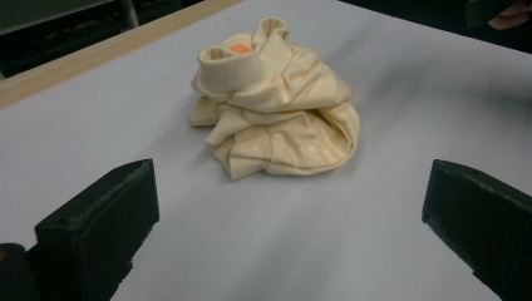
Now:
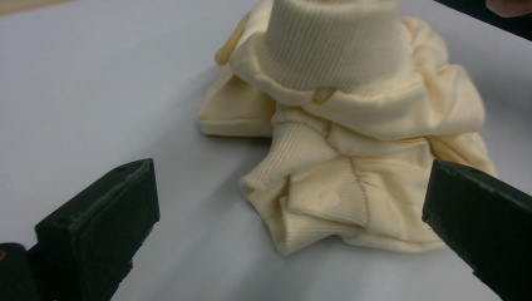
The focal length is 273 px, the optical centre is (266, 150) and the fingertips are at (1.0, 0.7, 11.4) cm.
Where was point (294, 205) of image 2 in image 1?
[232, 152]
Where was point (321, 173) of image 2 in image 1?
[251, 136]
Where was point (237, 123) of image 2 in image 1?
[208, 117]
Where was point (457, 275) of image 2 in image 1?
[337, 187]
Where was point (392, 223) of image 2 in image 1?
[286, 157]
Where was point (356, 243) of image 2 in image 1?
[271, 171]
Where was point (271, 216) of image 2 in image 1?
[226, 162]
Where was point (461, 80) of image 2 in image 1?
[320, 78]
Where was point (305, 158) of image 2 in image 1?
[233, 126]
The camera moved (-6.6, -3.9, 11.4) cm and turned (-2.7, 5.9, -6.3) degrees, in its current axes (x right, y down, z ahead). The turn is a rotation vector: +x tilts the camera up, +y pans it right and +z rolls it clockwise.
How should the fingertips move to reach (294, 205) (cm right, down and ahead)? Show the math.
Same point in image 1: (232, 152)
Lens distortion: small
With the camera's turn undone = (232, 152) rotated by (2.7, -5.9, 6.3) degrees = (204, 134)
Parallax in x = 204 − 294 = -90 px
Pixels from centre = 204 − 266 = -62 px
Depth = (focal length × move right − pixels from centre × move ahead) / parallax = (273 × (-6.6) − (-62) × 11.4) / (-90) = (-1801.8 − (-706.8)) / (-90) = -1095 / (-90) = 12.2 cm
Right of the camera = (x − centre x) × depth / focal length = (294 − 266) × 12.2 / 273 = 1.3 cm
Down from the camera = (y − centre y) × depth / focal length = (205 − 150) × 12.2 / 273 = 2.5 cm
Offset = (right, down, depth) − fingertips = (1.3, 2.5, 12.2) − (1.0, 0.7, 11.4) = (0.3, 1.8, 0.8) cm
If I closed now, would that point be between the fingertips? no
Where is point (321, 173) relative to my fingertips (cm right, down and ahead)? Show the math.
Same point in image 1: (251, 136)
Lens distortion: small
With the camera's turn undone = (251, 136) rotated by (2.7, -5.9, 6.3) degrees = (225, 120)
Parallax in x = 225 − 321 = -96 px
Pixels from centre = 225 − 266 = -41 px
Depth = (focal length × move right − pixels from centre × move ahead) / parallax = (273 × (-6.6) − (-41) × 11.4) / (-96) = (-1801.8 − (-467.4)) / (-96) = -1334.4 / (-96) = 13.9 cm
Right of the camera = (x − centre x) × depth / focal length = (321 − 266) × 13.9 / 273 = 2.8 cm
Down from the camera = (y − centre y) × depth / focal length = (173 − 150) × 13.9 / 273 = 1.2 cm
Offset = (right, down, depth) − fingertips = (2.8, 1.2, 13.9) − (1.0, 0.7, 11.4) = (1.8, 0.5, 2.5) cm
If I closed now, would that point be between the fingertips? no
